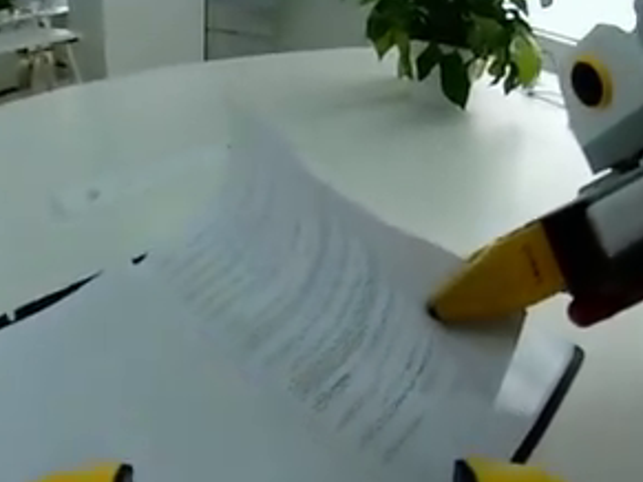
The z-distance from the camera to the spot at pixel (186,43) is two hundred seventy-seven centimetres.
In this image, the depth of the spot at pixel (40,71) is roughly four hundred centimetres.
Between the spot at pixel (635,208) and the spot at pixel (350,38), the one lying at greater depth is the spot at pixel (350,38).
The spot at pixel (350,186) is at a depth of fifty-two centimetres.
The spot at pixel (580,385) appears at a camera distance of twenty-eight centimetres.
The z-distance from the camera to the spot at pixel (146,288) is thirty-two centimetres.
